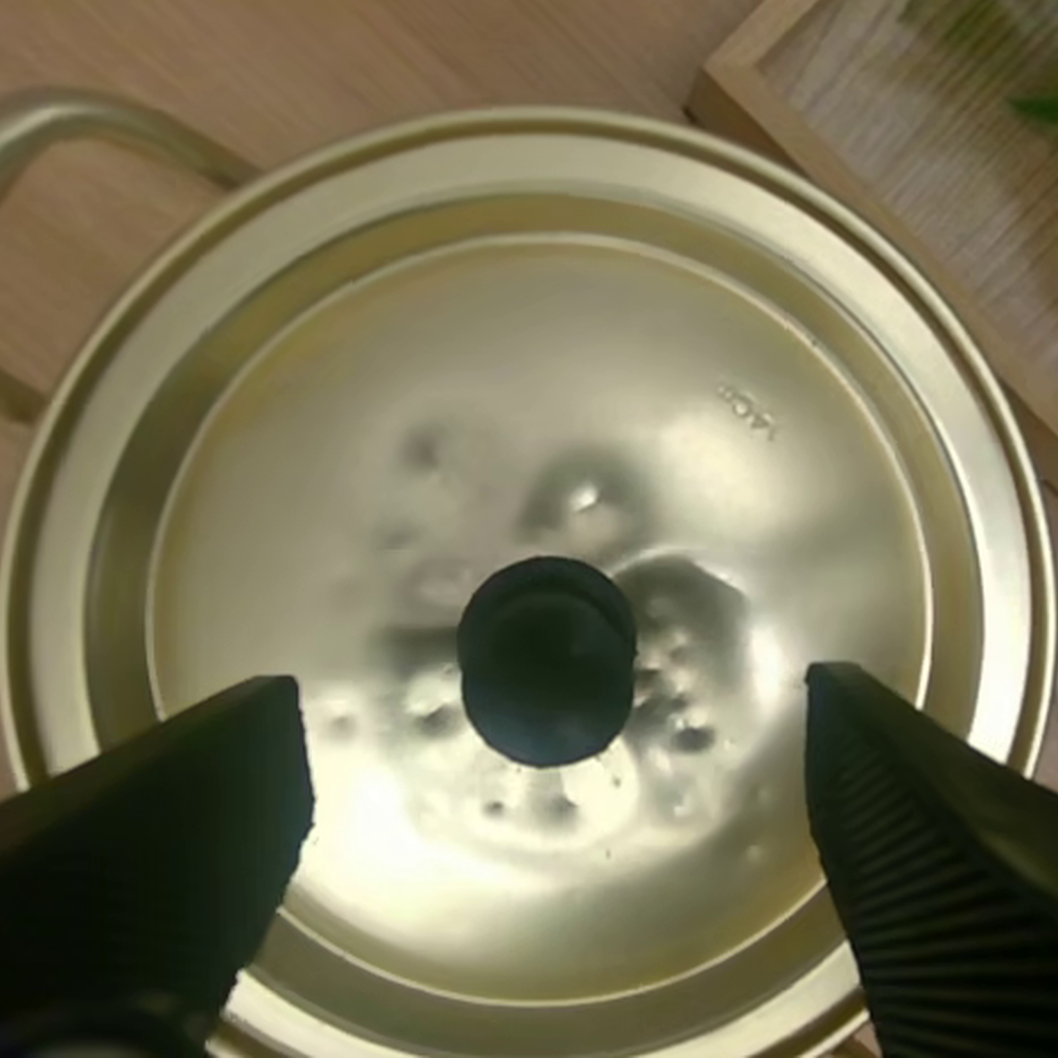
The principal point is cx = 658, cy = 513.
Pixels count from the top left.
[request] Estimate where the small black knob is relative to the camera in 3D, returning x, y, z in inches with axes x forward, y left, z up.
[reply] 4.7, 0.6, -0.6
